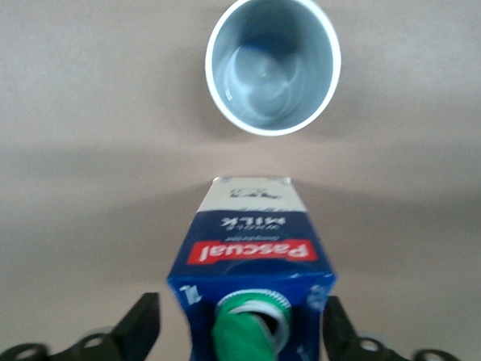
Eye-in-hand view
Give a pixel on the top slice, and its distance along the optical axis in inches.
top slice not found
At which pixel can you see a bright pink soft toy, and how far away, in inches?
bright pink soft toy not found
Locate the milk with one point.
column 252, row 266
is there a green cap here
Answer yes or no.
yes
